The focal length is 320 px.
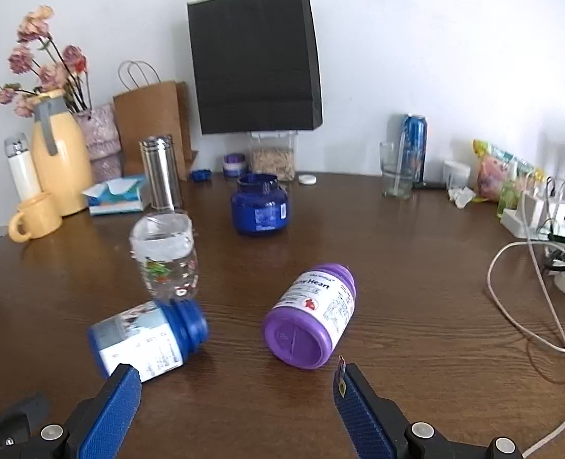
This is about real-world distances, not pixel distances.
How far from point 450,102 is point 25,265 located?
3.180ft

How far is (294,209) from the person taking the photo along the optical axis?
57.1 cm

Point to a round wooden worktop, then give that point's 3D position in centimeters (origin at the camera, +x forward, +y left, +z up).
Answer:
[243,422], at (20.6, 2.7, -14.5)

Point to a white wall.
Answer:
[423, 36]

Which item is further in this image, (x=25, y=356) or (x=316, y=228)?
(x=316, y=228)

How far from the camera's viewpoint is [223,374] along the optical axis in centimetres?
25.0

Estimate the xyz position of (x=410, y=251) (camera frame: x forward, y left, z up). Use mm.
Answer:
(438, -188, -26)

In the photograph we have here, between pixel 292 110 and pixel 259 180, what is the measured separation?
0.686ft

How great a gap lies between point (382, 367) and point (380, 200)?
41.4cm

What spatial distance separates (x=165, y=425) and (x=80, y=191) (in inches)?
24.48

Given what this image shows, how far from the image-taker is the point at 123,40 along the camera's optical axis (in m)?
0.679

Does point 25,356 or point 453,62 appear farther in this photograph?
point 453,62

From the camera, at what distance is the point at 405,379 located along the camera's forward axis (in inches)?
9.48

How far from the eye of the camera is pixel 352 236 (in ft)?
1.563

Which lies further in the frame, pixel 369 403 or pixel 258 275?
pixel 258 275

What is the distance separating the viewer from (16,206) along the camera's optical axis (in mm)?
987

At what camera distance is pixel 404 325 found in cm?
30.2

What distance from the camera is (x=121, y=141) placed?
0.777 meters

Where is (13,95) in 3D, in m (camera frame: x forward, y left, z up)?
(0.613, 0.746, 0.443)
